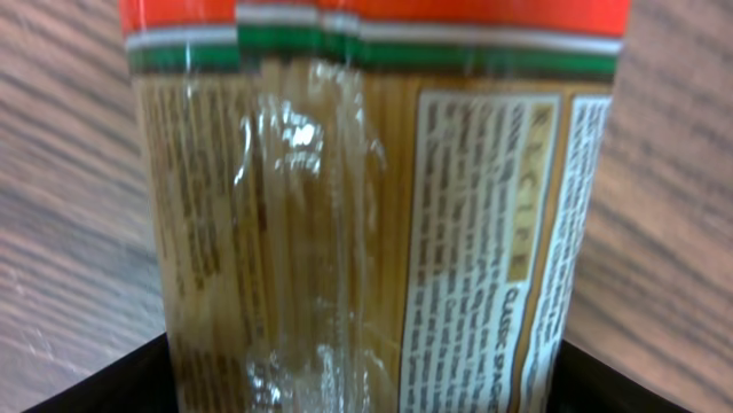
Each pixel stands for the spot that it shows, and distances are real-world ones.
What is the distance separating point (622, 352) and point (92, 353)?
0.471 feet

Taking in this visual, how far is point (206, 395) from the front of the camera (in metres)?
0.069

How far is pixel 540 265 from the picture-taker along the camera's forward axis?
0.063 metres

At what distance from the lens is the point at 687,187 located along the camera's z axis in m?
0.088

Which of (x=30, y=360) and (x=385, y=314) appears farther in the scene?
(x=30, y=360)

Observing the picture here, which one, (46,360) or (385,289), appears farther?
(46,360)

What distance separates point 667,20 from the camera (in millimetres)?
78

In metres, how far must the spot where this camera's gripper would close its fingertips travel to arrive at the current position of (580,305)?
0.058

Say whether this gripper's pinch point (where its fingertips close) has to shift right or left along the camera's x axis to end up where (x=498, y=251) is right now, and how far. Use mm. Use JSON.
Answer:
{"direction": "right", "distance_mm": 22}

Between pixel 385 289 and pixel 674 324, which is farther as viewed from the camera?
pixel 674 324

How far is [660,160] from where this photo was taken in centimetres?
8.6

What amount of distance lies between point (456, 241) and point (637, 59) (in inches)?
2.47

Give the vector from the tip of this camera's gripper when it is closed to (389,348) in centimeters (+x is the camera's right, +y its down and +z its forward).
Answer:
(0.5, -1.1, -3.3)

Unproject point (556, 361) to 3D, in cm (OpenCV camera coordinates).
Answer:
(3.9, 3.1, 7.4)

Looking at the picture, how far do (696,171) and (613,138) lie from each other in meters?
0.023

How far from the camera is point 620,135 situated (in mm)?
85

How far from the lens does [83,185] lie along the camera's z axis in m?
0.085

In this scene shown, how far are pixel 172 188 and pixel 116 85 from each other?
0.121 ft

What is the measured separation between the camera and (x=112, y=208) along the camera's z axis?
87mm

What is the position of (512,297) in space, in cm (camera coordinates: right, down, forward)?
(2.5, 1.6, 6.2)

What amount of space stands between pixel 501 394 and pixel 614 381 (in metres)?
0.019

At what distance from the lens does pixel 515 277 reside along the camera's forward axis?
2.42 inches

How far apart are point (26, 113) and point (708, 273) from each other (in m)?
0.167

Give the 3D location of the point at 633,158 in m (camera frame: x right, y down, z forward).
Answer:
(0.063, -0.011, 0.086)
